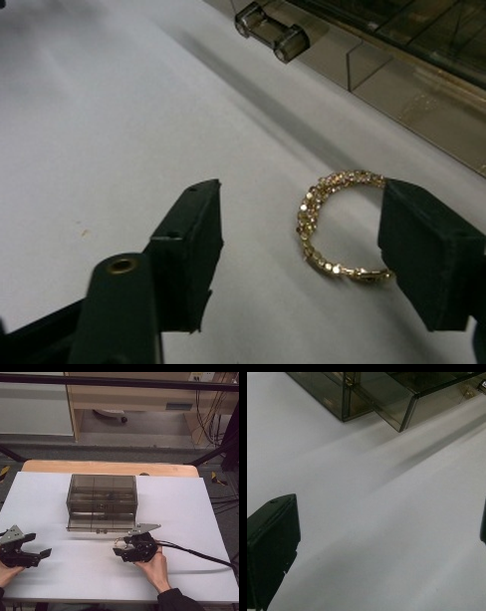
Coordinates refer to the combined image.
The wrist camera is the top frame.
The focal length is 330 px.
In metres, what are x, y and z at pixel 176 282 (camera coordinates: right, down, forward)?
(-0.013, 0.021, 0.069)

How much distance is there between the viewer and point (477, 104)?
0.237 feet

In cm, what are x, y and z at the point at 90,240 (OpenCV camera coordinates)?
(-6.8, 2.6, 15.5)

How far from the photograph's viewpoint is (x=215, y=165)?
159mm

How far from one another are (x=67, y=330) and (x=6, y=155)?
0.580 ft

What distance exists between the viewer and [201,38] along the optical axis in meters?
0.219

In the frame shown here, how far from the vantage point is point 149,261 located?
2.70 inches

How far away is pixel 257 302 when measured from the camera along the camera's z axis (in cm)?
12.1

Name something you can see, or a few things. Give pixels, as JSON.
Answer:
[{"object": "gold bracelet", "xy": [331, 223]}]

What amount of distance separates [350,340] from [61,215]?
0.465 feet

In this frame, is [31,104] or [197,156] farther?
[31,104]

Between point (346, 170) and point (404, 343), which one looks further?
point (346, 170)

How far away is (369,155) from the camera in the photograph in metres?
0.140

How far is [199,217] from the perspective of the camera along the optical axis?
3.00 inches

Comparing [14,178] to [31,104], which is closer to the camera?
[14,178]

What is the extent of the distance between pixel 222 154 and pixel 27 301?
104 millimetres

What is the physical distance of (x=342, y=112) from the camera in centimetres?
15.7
